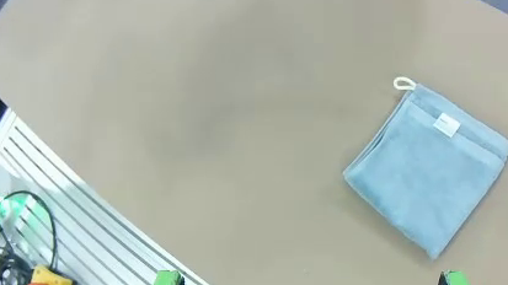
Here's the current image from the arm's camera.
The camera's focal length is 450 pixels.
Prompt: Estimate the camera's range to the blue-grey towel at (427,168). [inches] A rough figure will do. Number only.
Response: 23

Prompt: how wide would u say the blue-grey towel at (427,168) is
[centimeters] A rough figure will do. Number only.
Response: 17

